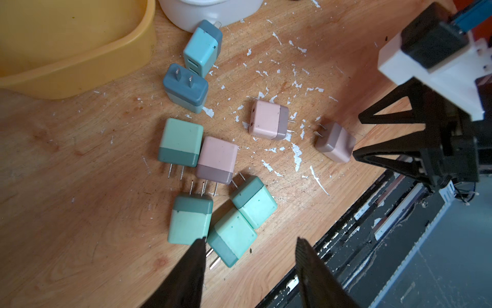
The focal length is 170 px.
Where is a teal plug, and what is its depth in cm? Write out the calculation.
Pixel: (253, 201)
Edge pixels: (237, 209), (265, 187)
Size in the image = sqrt((265 - 237)**2 + (209 - 187)**2) = 36 px
Actual size ~ 4.1 cm
Distance from the camera = focal length * actual size / size in the image = 170 * 4.1 / 36 = 19.4 cm
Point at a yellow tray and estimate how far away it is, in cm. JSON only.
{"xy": [70, 45], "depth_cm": 18.6}
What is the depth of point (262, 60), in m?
0.25
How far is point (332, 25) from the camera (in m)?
0.29
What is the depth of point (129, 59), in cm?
16.8
